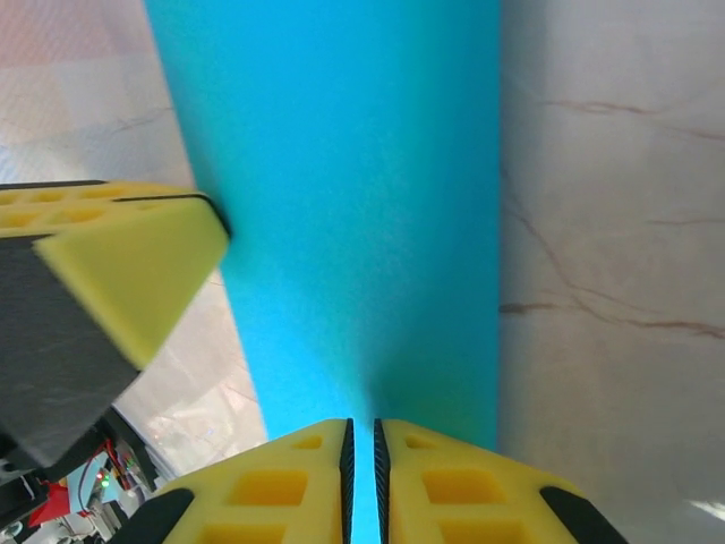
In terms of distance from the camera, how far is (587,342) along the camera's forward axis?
6.4cm

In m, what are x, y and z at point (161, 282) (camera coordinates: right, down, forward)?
(-0.045, 0.002, 0.102)

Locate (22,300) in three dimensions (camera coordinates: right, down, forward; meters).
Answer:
(-0.065, 0.005, 0.086)

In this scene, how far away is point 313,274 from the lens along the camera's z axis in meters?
0.101

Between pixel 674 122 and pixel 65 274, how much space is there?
0.101 metres

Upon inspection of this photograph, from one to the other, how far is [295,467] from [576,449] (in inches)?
1.83

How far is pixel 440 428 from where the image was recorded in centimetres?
9.4

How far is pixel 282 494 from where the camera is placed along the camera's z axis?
7.1 cm

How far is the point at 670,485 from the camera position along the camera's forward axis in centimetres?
6.5

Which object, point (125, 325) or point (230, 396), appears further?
point (230, 396)

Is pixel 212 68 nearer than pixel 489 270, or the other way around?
pixel 489 270

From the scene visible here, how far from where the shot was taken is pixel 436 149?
0.066 meters

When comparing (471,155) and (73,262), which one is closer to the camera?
(471,155)

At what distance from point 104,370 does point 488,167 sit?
91 millimetres

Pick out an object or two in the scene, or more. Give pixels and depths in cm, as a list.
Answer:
- paper [352, 204]: 8.2 cm

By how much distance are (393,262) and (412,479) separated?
3.6 centimetres

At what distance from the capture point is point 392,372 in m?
0.096

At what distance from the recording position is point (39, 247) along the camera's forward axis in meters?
0.083
